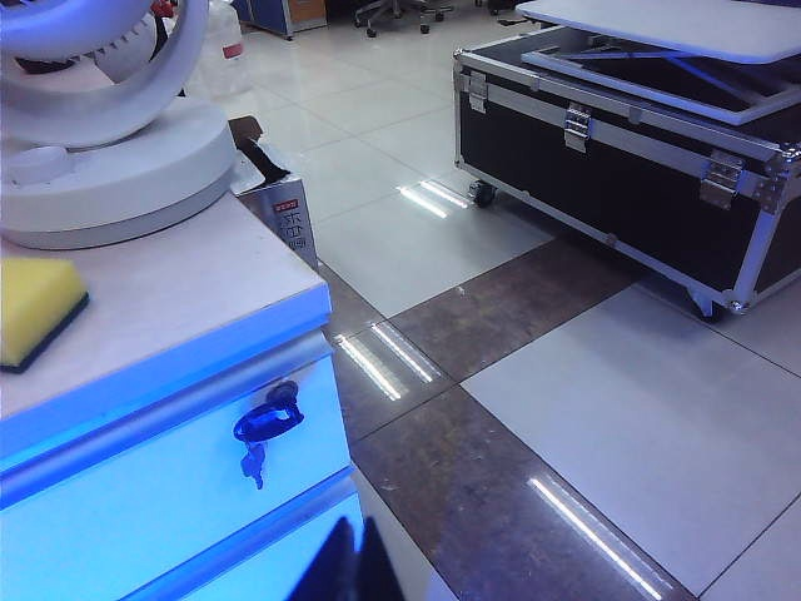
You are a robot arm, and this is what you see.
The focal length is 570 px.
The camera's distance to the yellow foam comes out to 0.33 metres.
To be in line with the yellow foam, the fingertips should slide 0.21 metres to the left.
